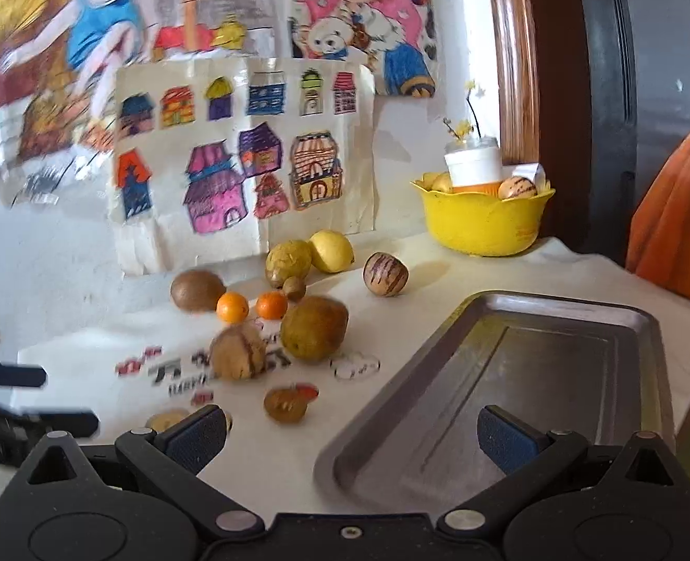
> Figure out whether the small brown fruit at pixel [286, 404] or the yellow bowl at pixel [482, 218] is nearer the camera.
small brown fruit
> Need depth of the empty metal tray at pixel [519, 388] from the camera. (Unit: cm) Digits only.
26.0
> What's the distance to pixel [359, 555] from the camera position? (Unit: cm) Digits only.
4.5
> Could you estimate how far pixel [40, 288] is from the camera? (Unit: cm) Digits only.
36.5
> is pixel [296, 145] nearer to camera compared to pixel [662, 264]
Yes
> Find the distance between pixel [147, 89] and the camera. (Unit: cm) Digits only.
36.1
> Estimate depth: pixel [510, 185]. (Unit: cm) Digits only.
45.4
